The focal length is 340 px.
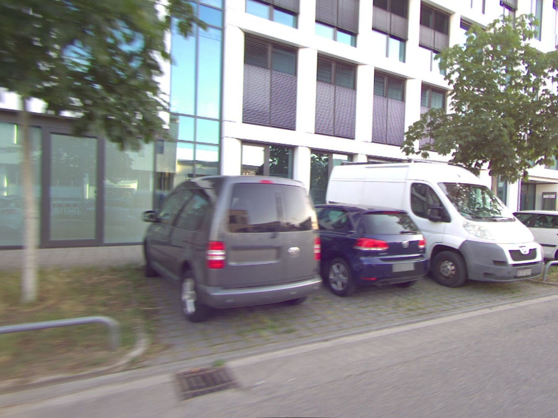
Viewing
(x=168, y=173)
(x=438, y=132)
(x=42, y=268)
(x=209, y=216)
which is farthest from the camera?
(x=168, y=173)

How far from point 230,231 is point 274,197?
71 centimetres

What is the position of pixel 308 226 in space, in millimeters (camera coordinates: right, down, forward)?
(414, 236, 4738)

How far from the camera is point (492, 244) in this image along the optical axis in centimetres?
590

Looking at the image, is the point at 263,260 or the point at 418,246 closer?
the point at 263,260

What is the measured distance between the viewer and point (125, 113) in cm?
568

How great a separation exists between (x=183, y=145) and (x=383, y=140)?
8.17 metres

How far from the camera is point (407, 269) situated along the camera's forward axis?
5.44 meters

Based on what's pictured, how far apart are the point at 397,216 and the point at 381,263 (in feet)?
2.99

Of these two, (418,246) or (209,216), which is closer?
(209,216)

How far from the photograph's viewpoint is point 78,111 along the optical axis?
427 centimetres

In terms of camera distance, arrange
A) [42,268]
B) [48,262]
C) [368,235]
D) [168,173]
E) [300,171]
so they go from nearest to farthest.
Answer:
[368,235]
[42,268]
[48,262]
[300,171]
[168,173]

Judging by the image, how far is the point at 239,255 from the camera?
4030 millimetres

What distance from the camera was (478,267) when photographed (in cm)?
601

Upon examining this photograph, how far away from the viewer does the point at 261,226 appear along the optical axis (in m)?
4.12

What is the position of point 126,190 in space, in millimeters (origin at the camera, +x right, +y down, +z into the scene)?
(-4404, -518, 10198)

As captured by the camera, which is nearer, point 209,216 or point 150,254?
point 209,216

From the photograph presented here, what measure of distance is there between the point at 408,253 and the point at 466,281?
6.68 feet

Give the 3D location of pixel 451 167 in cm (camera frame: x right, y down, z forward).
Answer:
(384, -89, 747)

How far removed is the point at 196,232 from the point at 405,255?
3.33 metres

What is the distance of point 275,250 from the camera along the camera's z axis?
424cm

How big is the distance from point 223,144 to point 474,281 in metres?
7.90

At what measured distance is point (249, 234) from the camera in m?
4.08
